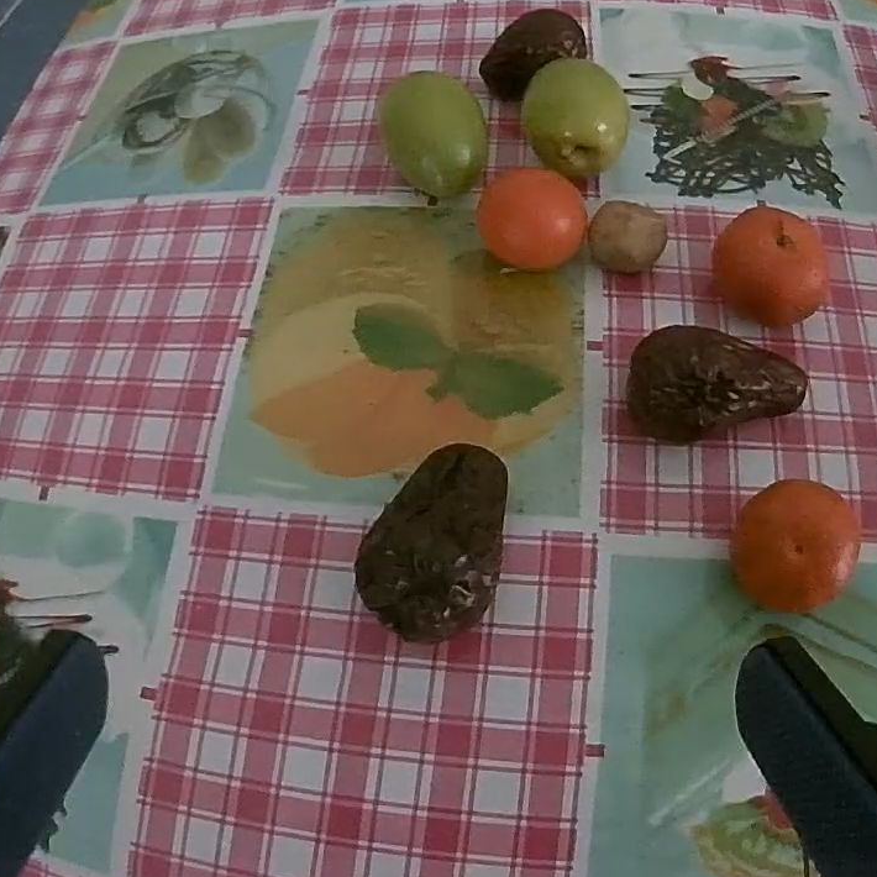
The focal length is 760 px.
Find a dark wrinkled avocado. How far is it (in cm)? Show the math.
Position in the image: (432, 551)
Endpoints: (365, 534), (501, 549)
Apparent span = sqrt((501 - 365)**2 + (549 - 534)**2) = 137 px
Real span ~ 3.6 cm
Distance from the camera = focal length * real span / apparent span = 760 * 3.6 / 137 = 20.0 cm
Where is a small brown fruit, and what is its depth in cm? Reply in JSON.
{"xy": [631, 234], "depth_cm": 23.5}
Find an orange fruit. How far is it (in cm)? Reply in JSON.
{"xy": [796, 535], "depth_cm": 17.9}
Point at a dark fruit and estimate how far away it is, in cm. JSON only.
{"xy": [535, 38], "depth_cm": 27.1}
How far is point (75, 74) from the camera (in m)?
0.35
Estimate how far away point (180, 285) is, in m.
0.28
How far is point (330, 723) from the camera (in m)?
0.20
